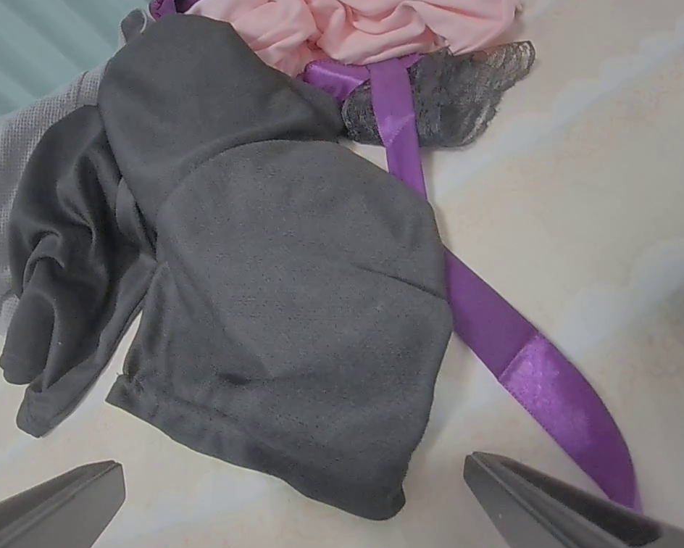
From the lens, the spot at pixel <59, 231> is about 18.6 centimeters away.
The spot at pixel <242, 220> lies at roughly 14.2 centimeters from the camera.
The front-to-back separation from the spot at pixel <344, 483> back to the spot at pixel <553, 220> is 2.1 centimeters.
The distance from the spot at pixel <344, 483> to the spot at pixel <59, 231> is 21.0 centimeters.
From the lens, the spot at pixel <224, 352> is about 13.6 centimeters away.
